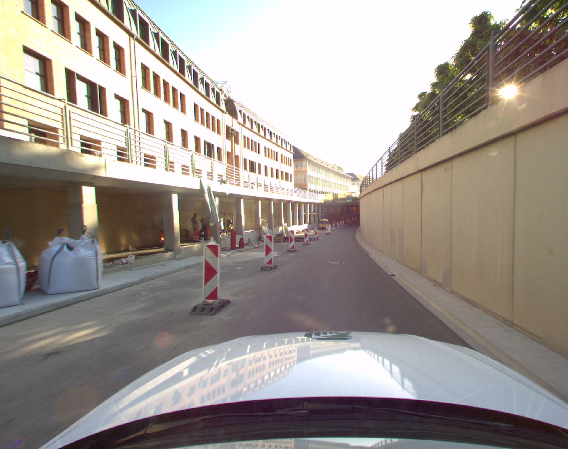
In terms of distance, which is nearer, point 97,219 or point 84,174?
point 84,174

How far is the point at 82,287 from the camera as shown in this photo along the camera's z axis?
7074 mm

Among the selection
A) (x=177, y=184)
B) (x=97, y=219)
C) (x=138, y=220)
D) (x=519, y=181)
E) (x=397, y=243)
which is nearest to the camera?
(x=519, y=181)

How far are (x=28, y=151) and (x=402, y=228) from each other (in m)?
9.72

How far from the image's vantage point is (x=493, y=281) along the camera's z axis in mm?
3931

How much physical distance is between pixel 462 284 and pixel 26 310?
7.83 metres

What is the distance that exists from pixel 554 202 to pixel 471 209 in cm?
183

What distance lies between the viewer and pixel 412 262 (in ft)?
26.9

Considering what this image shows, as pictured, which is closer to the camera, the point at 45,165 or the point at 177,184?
the point at 45,165

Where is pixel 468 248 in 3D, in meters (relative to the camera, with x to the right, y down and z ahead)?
(3.31, 0.43, 4.66)

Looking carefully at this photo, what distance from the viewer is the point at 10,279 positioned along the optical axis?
5855mm

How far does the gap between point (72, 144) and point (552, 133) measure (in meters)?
9.45

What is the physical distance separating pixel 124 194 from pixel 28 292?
10.1 meters

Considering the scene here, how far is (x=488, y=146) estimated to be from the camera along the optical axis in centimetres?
400

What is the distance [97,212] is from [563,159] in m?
10.1

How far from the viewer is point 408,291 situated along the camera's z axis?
20.1 ft

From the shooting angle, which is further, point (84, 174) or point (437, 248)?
point (84, 174)

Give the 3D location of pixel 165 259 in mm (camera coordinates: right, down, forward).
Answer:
(-4447, 1343, 11814)

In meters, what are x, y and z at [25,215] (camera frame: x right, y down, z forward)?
(-8.71, -0.30, 11.20)

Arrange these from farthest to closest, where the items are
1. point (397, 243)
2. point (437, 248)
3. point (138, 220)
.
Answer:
1. point (138, 220)
2. point (397, 243)
3. point (437, 248)

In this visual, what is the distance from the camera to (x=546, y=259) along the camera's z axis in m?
2.85

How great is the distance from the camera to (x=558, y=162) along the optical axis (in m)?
2.67

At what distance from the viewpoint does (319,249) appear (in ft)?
55.0
